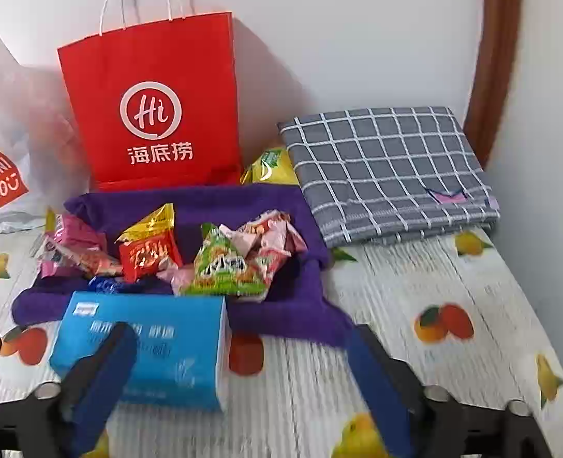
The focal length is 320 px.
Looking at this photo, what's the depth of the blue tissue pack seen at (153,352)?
~222 millimeters
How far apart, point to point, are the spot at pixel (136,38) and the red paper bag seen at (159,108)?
~100 millimeters
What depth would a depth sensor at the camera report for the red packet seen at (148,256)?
~331 millimeters
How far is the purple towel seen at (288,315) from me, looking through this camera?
~292 millimeters
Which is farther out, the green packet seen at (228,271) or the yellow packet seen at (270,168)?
The yellow packet
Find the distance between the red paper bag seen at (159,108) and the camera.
~370 millimeters
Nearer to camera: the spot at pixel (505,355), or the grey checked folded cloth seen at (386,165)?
The spot at pixel (505,355)
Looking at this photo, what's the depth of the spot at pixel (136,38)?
~306 millimeters
